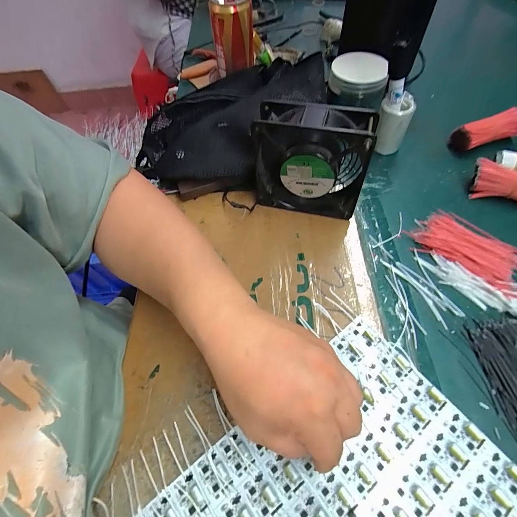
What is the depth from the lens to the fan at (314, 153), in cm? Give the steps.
Opposite edges: (252, 141), (376, 141)
Physical span across the view ≈ 13.9 cm
Span in pixels = 376 − 252 = 124 px
Focal length ≈ 290 px
Depth = focal length × physical span / span in pixels = 290 × 13.9 / 124 = 32.5 cm
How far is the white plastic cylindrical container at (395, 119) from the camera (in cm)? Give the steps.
Opposite edges: (404, 91), (381, 155)
Physical span across the view ≈ 9.4 cm
Span in pixels = √((404 − 381)² + (155 − 91)²) = 68 px
Depth = focal length × physical span / span in pixels = 290 × 9.4 / 68 = 40.1 cm
